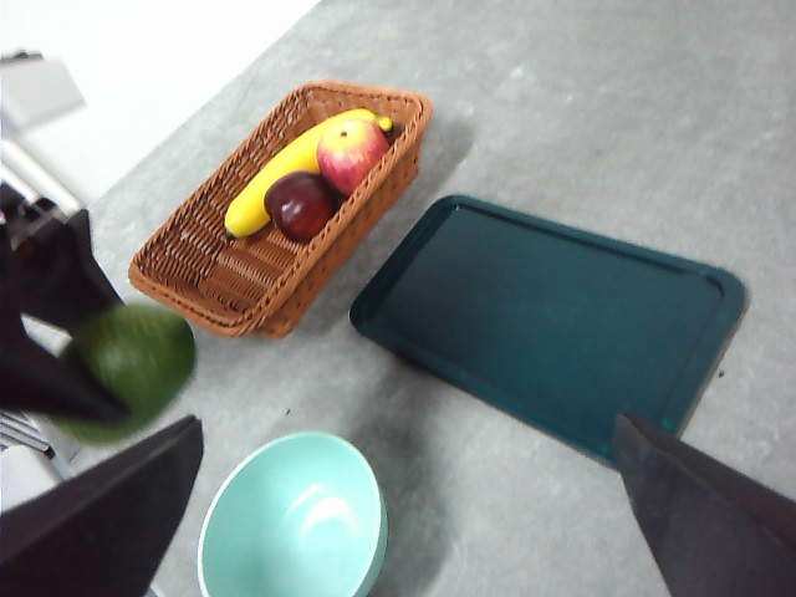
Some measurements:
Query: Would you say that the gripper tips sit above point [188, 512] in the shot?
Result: Yes.
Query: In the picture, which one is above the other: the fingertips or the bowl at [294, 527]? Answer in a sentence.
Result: The fingertips appear above the bowl at [294, 527] in the picture.
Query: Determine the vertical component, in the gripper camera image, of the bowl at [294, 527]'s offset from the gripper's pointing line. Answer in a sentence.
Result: You need 21.8cm down.
